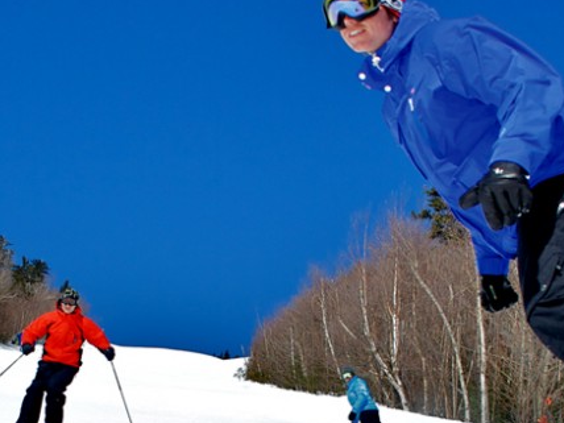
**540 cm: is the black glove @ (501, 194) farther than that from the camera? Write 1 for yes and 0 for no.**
0

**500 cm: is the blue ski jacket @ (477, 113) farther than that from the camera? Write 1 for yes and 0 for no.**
0

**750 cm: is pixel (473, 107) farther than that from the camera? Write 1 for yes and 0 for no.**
0

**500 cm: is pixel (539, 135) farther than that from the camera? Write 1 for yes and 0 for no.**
0

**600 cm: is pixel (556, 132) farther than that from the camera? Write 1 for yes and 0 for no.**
0

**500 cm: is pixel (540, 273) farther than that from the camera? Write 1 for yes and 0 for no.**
0

